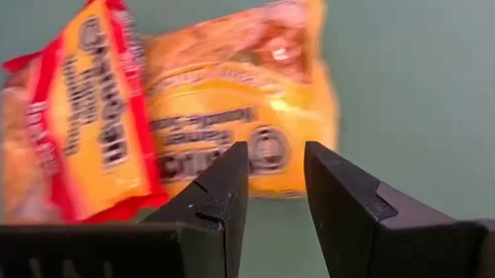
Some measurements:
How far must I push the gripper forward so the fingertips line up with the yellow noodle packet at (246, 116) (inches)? 2.2 in
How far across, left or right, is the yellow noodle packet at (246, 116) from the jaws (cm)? 1.5 cm left
